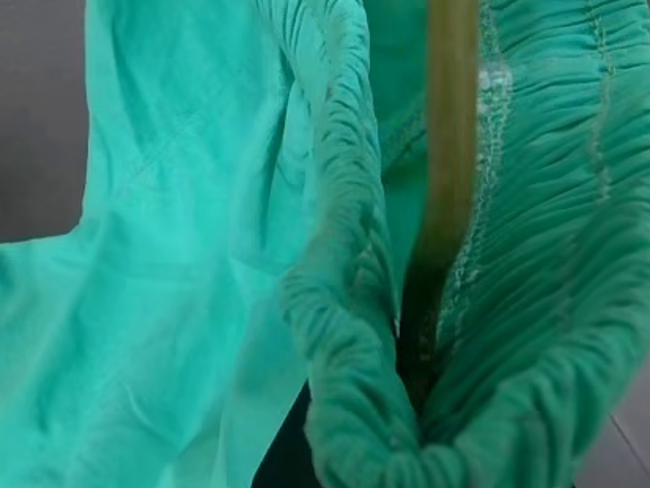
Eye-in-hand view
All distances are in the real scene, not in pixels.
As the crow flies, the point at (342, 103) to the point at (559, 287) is 3.6 cm.
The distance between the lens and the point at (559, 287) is 7.3 cm.
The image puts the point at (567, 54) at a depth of 10.0 cm.
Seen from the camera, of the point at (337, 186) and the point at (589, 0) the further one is the point at (589, 0).
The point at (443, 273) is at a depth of 8.4 cm.
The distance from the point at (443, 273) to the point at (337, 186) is 2.1 cm.
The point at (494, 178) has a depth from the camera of 9.1 cm.
